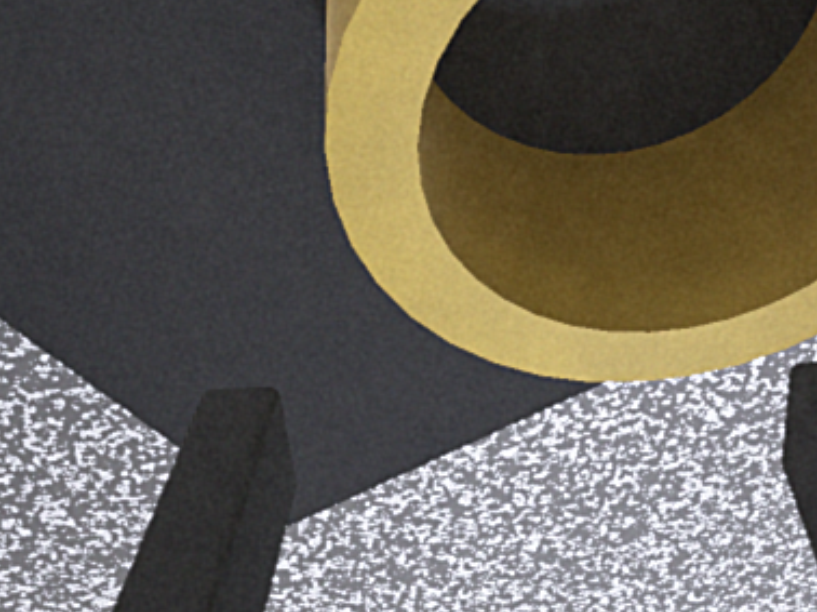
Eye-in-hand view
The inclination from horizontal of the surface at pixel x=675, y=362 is 0°.
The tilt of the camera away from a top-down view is 45°.
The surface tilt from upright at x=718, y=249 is 0°.
